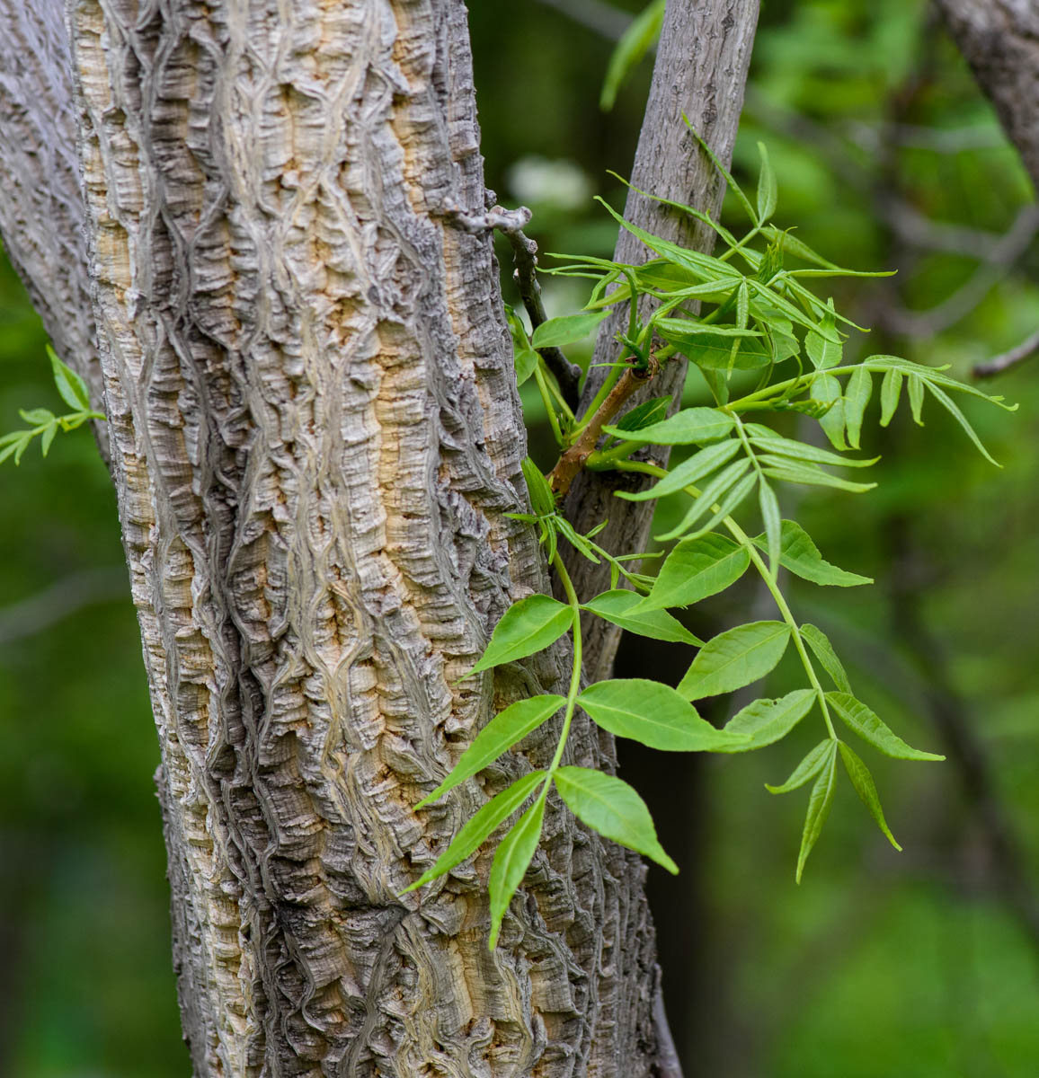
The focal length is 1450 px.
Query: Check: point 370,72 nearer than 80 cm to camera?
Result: Yes.
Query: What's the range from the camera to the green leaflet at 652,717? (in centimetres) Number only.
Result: 57.1
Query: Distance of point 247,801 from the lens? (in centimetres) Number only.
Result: 67.3
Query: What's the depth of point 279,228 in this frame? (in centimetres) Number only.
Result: 60.0
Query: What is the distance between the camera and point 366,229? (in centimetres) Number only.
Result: 60.7
